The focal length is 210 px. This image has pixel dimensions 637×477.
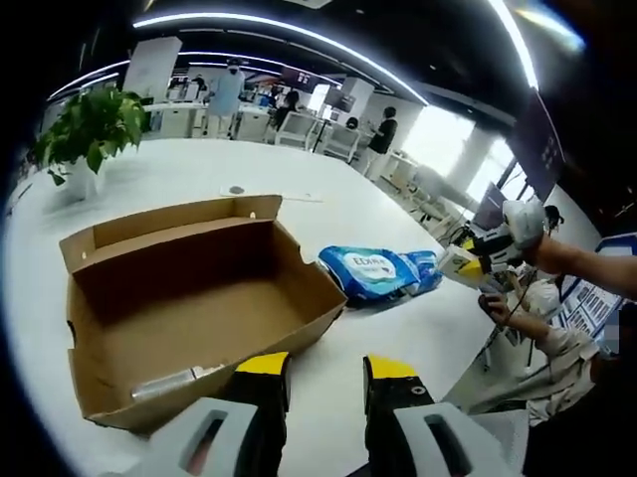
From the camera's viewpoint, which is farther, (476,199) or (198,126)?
(476,199)

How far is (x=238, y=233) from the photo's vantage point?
251 millimetres

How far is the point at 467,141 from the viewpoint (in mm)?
3163

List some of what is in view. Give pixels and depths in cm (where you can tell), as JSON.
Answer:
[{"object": "round white table", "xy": [179, 169], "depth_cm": 47.1}, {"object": "small silvery tube", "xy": [164, 385]}, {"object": "open brown cardboard shoe box", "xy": [189, 298], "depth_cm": 23.3}, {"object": "packs", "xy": [373, 270], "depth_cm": 36.1}, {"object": "potted plant", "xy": [90, 124]}]

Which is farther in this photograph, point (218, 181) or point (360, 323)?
point (218, 181)

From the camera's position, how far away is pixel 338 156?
306.8cm

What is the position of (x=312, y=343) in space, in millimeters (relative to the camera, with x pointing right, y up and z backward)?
(-20, -109, -255)

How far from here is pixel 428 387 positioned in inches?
10.22

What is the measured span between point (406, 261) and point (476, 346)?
27.3cm

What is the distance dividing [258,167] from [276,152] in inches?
10.79

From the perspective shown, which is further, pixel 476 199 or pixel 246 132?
pixel 476 199

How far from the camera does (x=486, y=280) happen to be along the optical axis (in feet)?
0.999

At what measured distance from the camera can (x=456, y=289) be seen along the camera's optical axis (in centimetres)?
52.3

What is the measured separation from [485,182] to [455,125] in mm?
1430

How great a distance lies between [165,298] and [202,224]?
164 mm

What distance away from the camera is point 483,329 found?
0.429m

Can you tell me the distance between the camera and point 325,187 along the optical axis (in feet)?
2.330

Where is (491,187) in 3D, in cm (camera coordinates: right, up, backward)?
(71.7, 31.4, -67.3)
